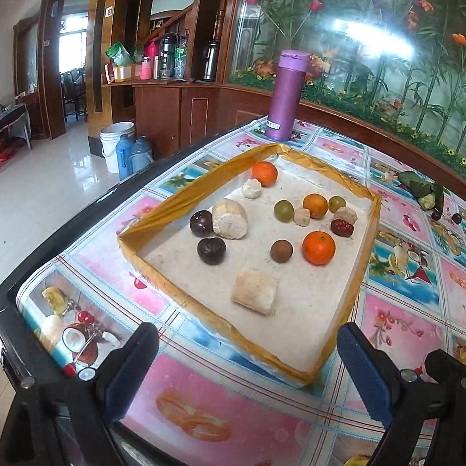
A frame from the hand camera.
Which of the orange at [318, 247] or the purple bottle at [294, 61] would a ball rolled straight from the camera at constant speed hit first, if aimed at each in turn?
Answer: the orange
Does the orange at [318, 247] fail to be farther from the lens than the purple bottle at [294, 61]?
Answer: yes
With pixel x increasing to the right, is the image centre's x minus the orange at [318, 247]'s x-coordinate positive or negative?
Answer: negative
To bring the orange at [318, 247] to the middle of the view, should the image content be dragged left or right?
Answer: left
